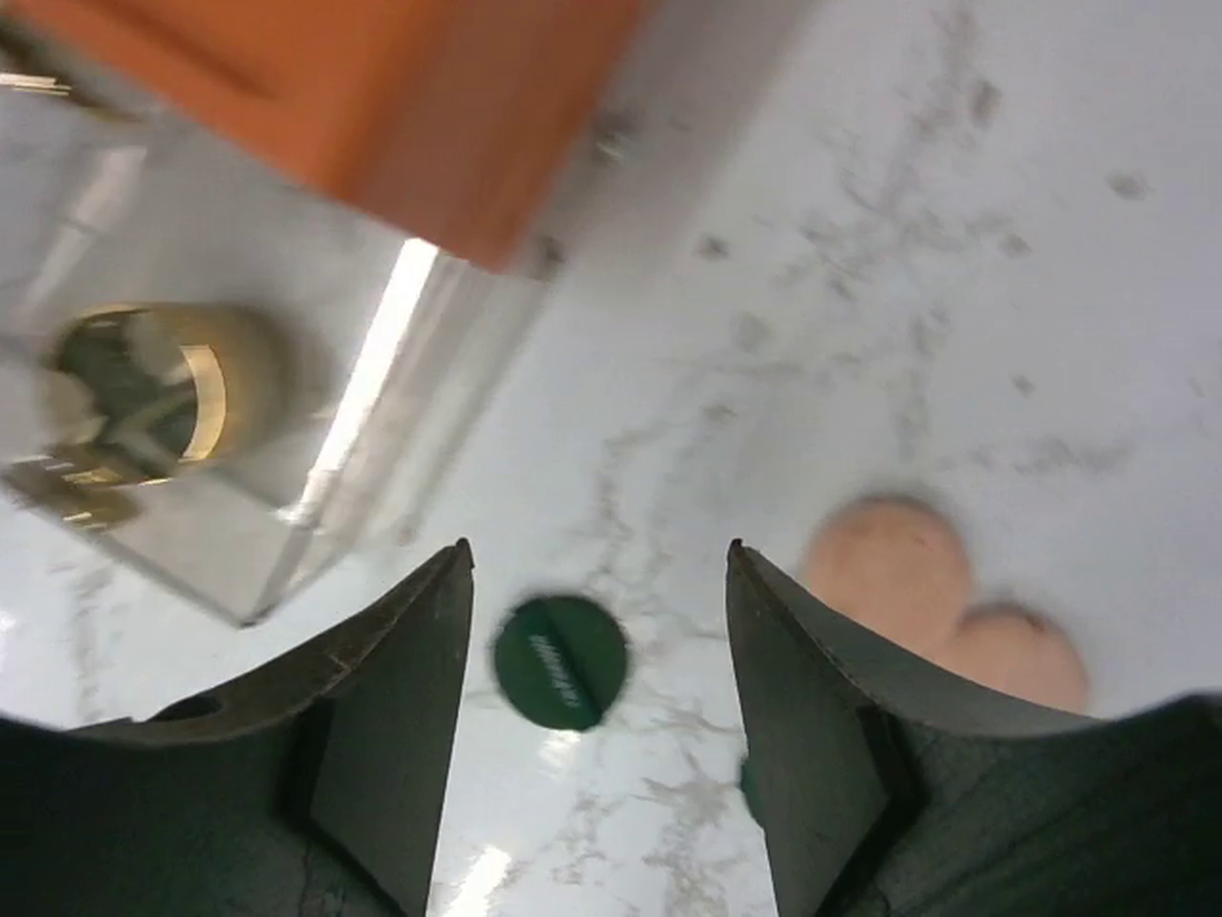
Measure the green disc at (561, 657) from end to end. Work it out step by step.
Real span ≈ 5.0 cm
Edge pixels: (530, 720), (589, 602)
Span in the image = √((589 − 530)² + (720 − 602)²) = 132 px
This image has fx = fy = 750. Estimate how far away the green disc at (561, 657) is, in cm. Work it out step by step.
Distance = focal length × real span / span in the image = 750 × 5.0 / 132 = 28.4 cm
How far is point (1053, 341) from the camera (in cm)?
25.6
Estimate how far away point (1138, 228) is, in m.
0.249
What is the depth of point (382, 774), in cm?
9.0
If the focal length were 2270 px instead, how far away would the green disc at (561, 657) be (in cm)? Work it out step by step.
Distance = focal length × real span / span in the image = 2270 × 5.0 / 132 = 86.0 cm
